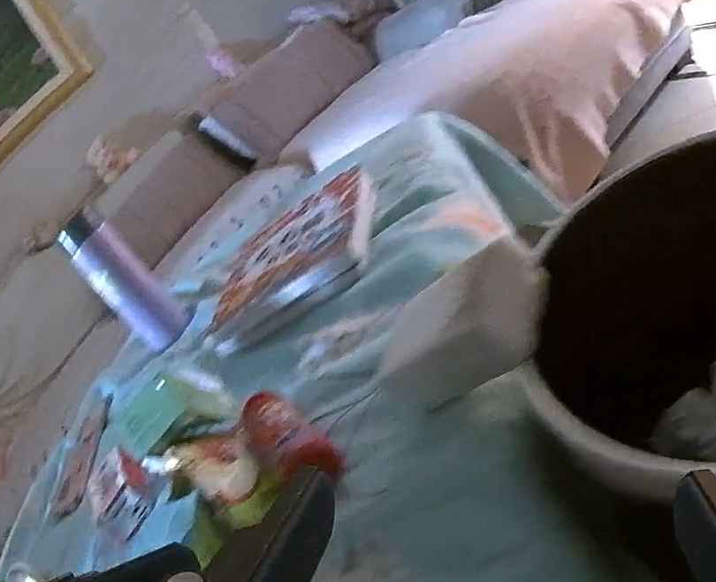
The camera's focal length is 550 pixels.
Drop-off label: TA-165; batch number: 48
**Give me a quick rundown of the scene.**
A table with a light teal patterned cloth holds a bottle, a thick book-like item, a plain white block and a cluster of small colorful packages. A round open bin with a dark inside is on the right. Behind the table there's a sofa with cushions and a pinkish cover, and part of a framed picture on the wall.

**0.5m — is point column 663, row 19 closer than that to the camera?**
no

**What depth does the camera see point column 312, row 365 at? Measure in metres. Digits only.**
0.332

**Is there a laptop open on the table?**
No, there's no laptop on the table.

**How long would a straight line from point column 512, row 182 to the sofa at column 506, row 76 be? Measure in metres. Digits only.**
0.438

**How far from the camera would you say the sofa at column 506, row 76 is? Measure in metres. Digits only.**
0.995

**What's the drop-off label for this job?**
The drop-off label is TA-165.

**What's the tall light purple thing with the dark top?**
It looks like a drink bottle or tumbler.

